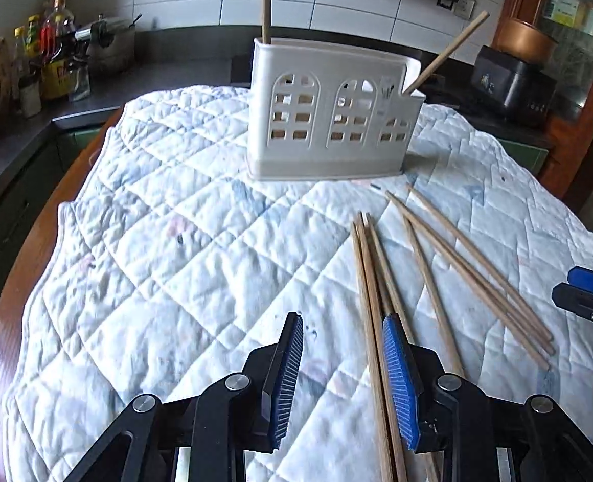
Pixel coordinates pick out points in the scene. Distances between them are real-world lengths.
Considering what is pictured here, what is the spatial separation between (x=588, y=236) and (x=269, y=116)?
1.575ft

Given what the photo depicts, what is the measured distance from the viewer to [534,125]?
0.845 metres

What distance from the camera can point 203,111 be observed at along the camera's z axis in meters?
0.483

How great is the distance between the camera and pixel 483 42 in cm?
103.2

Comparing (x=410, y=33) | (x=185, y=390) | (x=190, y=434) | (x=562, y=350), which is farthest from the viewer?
(x=410, y=33)

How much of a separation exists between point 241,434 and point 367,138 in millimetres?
319

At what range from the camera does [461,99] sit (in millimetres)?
901

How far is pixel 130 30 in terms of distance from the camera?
2.348 feet

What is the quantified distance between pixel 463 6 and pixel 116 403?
1.538 meters

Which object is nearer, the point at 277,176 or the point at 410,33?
the point at 277,176

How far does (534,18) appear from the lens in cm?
78.3

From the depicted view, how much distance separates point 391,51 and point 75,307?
50.10 inches

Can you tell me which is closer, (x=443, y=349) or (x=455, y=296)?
(x=443, y=349)

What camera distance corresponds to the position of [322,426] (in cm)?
15.7

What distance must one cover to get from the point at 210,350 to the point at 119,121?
0.450m

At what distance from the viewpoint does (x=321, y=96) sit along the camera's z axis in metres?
0.278

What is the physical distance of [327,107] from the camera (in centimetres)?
28.7

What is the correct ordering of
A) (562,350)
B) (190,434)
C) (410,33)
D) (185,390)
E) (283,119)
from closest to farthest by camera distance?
(190,434)
(185,390)
(562,350)
(283,119)
(410,33)

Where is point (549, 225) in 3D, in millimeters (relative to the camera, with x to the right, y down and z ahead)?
(352, -23, 339)

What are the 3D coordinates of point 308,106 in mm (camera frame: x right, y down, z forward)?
(8, -129, 284)

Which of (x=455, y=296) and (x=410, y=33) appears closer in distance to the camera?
(x=455, y=296)

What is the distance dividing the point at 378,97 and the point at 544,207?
32.9 centimetres

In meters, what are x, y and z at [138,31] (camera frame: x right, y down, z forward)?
(-0.591, -0.724, 0.827)
